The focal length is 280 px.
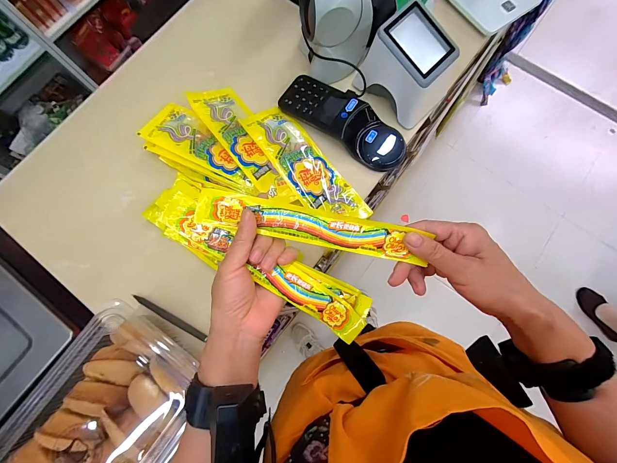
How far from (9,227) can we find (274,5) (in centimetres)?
59.3

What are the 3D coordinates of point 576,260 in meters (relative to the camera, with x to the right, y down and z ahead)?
(1.189, 0.128, 1.232)

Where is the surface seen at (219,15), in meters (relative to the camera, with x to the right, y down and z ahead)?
(-0.168, -0.410, 0.528)

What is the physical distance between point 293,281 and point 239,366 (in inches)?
3.71

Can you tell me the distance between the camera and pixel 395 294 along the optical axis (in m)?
1.178

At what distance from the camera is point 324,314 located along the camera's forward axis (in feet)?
1.005

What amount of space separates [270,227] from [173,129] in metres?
0.273

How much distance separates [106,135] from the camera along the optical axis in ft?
1.528

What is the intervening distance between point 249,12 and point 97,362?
24.73 inches

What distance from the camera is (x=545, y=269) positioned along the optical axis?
1.233m

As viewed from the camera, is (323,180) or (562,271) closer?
(323,180)

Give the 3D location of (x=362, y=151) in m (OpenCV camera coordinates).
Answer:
(0.086, -0.128, 0.445)

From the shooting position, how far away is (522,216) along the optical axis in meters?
1.290

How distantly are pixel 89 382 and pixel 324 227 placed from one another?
13.50 inches

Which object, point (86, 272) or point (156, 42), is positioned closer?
point (86, 272)

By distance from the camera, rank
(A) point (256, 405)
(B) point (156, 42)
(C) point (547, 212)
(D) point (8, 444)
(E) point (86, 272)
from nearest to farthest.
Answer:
(A) point (256, 405), (D) point (8, 444), (E) point (86, 272), (B) point (156, 42), (C) point (547, 212)

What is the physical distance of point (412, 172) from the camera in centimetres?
144.0

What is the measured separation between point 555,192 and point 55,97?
2524 millimetres

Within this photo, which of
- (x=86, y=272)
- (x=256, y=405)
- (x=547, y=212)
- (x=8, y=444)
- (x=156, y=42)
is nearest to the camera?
(x=256, y=405)

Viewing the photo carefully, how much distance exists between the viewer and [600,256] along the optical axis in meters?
1.211

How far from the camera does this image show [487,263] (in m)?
0.244

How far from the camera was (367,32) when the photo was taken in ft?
1.392
